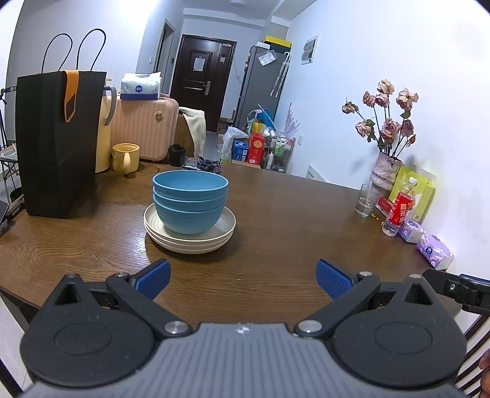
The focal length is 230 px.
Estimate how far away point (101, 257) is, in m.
0.36
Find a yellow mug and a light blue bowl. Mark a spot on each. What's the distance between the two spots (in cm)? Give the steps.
Yellow mug: pixel (125, 155), depth ~ 63.8 cm
Light blue bowl: pixel (189, 223), depth ~ 41.2 cm
Gap across the image ~ 33.2 cm
Depth gap = 63.8 - 41.2 = 22.6 cm
Straight-line distance = sqrt(gap across the image**2 + depth gap**2) = sqrt(33.2**2 + 22.6**2) = 40.2 cm
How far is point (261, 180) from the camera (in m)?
0.87
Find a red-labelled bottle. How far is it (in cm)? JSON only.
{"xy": [404, 202], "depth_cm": 64.3}
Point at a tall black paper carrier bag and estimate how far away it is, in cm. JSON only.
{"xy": [57, 137], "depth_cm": 32.9}
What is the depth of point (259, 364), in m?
0.04
